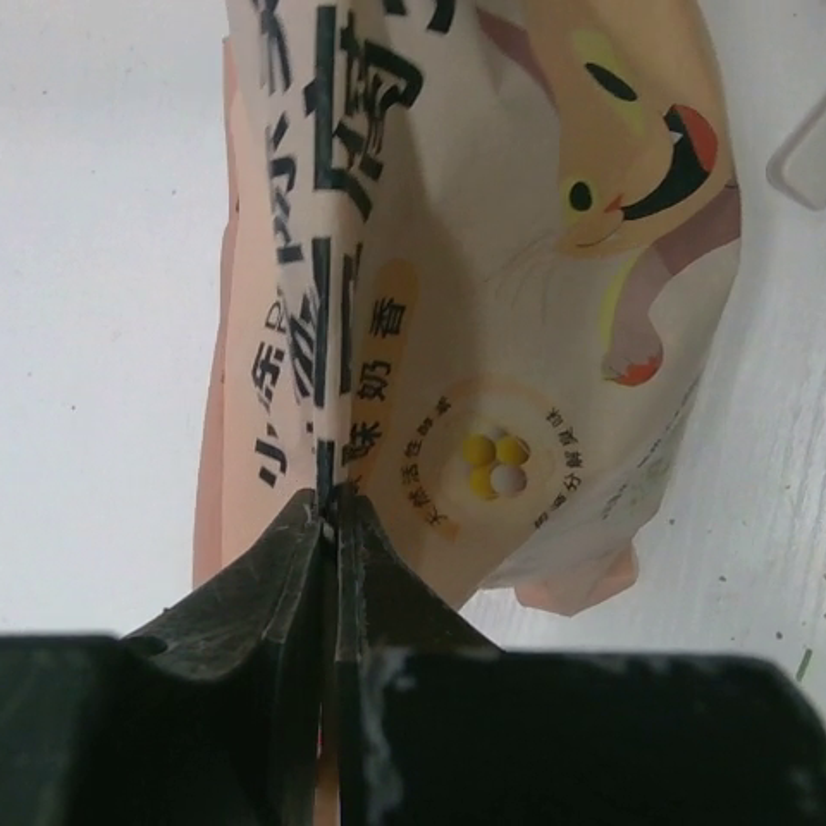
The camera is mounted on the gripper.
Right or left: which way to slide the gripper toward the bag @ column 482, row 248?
right
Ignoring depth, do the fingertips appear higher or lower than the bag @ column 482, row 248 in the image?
lower
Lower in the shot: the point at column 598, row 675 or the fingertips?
the point at column 598, row 675
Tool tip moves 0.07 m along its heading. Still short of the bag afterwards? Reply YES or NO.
NO
